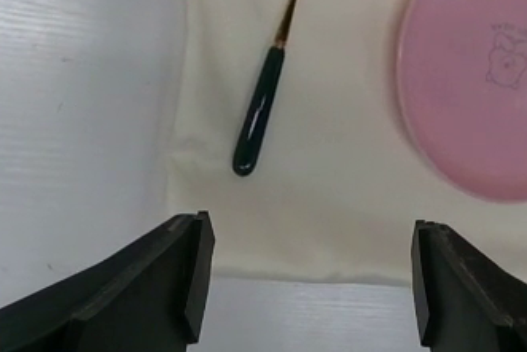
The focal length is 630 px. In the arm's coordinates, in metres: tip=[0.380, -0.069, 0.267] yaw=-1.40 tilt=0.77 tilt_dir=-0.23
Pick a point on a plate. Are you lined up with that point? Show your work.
Plate: pixel (521, 31)
Where the gripper would land if it went straight down: (180, 119)
Error right in the picture ~ 0.239 m
Error up in the picture ~ 0.055 m
Picture right, in the arm's axes = (cos(yaw), sin(yaw)) = (cos(-1.40), sin(-1.40)) = (0.170, -0.985)
Picture up, in the arm's axes = (-sin(yaw), cos(yaw)) = (0.985, 0.170)
Move = error right * picture right + error up * picture up = 0.239 * (0.170, -0.985) + 0.055 * (0.985, 0.170) = (0.095, -0.226) m
New position = tip + move = (0.380, -0.069) + (0.095, -0.226) = (0.475, -0.295) m
Distance to move = sqrt(0.095**2 + (-0.226)**2) = 0.245 m
Lined up (within 0.02 m)? 0.245 >= 0.02, so no
